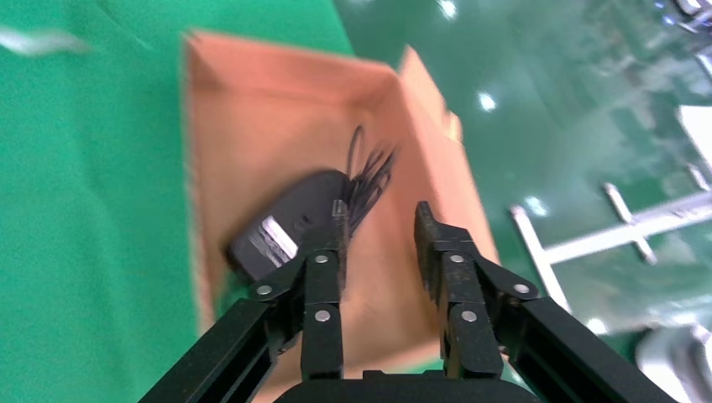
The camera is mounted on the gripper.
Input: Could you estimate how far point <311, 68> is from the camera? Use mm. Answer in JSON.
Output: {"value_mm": 323}
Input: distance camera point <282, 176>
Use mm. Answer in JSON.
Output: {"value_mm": 315}
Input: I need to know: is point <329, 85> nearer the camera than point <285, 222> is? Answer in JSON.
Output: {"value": false}
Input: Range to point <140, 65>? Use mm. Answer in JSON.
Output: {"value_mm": 295}
